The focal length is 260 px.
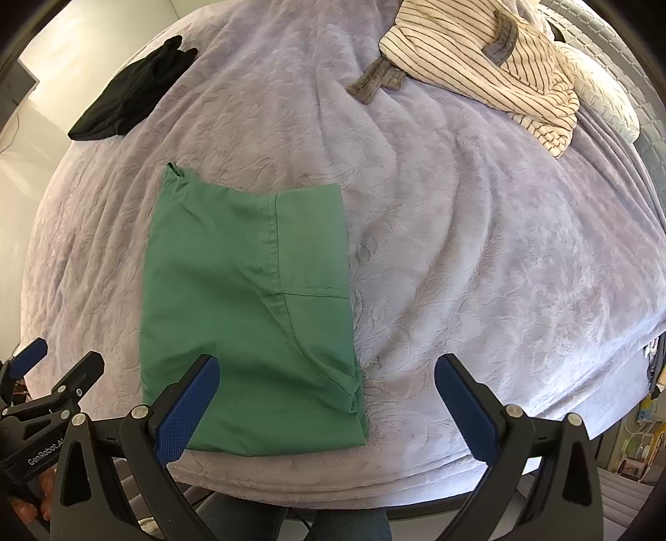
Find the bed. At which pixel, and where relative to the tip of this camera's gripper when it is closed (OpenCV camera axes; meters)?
(479,250), offset (0.188, -0.073, 0.141)

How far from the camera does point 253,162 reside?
0.310 meters

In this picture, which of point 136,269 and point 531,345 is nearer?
point 531,345

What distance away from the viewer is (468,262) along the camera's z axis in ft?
0.876

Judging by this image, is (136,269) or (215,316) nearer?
(215,316)

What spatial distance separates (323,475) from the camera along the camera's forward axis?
8.47 inches

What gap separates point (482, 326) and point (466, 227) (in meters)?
0.122

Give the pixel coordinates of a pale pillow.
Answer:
[603,95]

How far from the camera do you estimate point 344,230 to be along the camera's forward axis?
242 millimetres

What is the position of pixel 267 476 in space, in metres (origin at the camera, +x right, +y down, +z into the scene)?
(-0.063, 0.216, 0.215)

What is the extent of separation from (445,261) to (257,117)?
33.4cm

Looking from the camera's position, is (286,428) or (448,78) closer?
(286,428)

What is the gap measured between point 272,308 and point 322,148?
0.218 m

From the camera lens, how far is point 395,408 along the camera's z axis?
9.15 inches

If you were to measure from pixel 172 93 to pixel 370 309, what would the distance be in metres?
0.568

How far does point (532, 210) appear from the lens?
28.0cm

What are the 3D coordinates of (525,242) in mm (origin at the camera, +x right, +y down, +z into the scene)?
(277, -52, 268)

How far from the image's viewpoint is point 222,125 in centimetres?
32.6

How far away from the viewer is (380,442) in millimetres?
223
